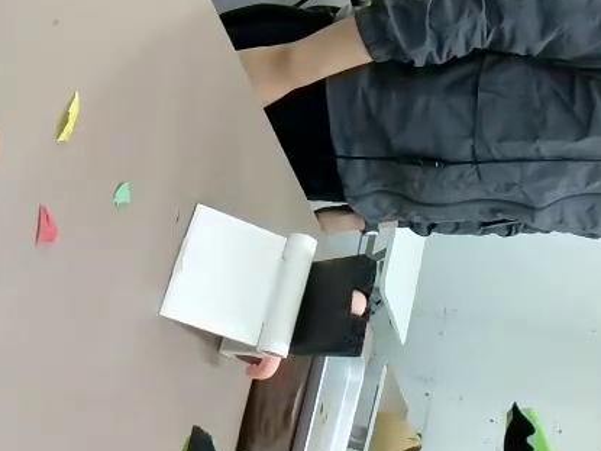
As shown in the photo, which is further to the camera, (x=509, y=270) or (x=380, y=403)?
(x=509, y=270)

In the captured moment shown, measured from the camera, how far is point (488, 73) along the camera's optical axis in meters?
0.61

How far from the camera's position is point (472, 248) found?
12.827 feet

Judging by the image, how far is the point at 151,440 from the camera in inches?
16.29

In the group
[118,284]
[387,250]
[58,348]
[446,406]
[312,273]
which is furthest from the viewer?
[446,406]

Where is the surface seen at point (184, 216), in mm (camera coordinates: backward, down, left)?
(-439, -9, 99)

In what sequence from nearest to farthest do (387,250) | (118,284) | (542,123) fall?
(118,284) → (542,123) → (387,250)

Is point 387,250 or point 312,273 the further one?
point 387,250

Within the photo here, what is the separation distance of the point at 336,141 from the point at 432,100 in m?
0.15

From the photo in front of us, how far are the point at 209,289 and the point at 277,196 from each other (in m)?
0.21

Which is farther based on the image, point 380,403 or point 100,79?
point 380,403

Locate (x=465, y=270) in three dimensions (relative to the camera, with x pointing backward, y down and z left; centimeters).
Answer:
(-415.3, 35.1, -136.0)

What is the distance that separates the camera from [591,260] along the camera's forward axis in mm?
3313

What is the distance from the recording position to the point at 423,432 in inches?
166.20

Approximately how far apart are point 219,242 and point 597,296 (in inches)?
154.29

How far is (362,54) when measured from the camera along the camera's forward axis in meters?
0.61

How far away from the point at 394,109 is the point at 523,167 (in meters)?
0.19

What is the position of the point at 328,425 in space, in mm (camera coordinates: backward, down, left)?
(-960, 386, -52)

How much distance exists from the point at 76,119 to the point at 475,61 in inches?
19.74

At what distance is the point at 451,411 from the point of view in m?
4.23

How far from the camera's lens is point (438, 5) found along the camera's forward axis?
0.55 metres

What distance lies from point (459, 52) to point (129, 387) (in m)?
0.50

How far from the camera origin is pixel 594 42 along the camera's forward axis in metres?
0.53
